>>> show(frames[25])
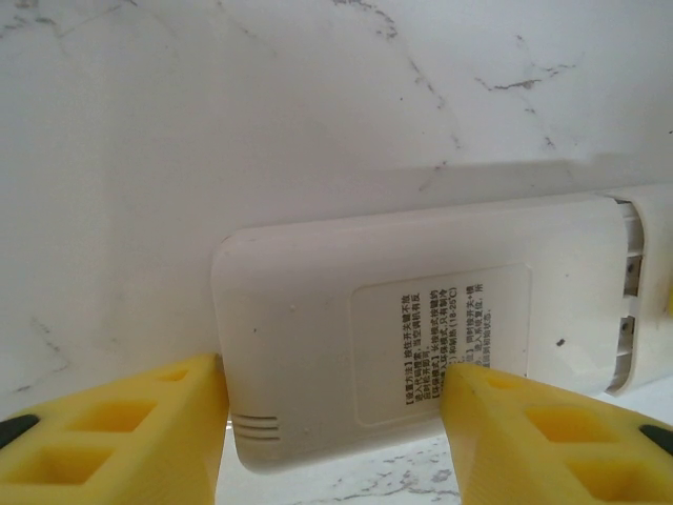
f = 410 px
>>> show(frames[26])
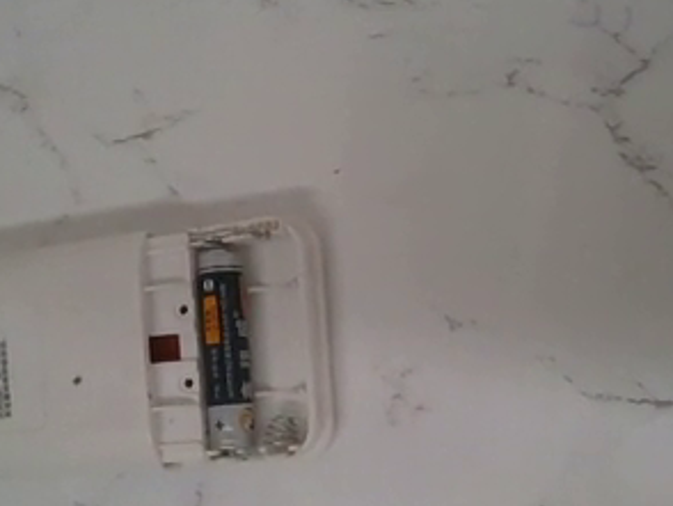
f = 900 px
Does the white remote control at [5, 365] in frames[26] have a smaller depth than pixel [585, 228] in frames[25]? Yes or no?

No

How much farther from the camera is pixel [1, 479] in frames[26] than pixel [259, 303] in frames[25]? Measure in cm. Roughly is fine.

14 cm

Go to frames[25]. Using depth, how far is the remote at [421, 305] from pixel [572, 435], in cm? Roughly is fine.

3 cm

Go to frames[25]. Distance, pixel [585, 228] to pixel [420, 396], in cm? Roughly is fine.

5 cm

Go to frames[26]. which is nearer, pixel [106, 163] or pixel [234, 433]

Pixel [234, 433]

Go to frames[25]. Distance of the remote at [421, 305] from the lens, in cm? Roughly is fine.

9 cm

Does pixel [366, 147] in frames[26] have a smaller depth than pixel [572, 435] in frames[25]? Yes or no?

No

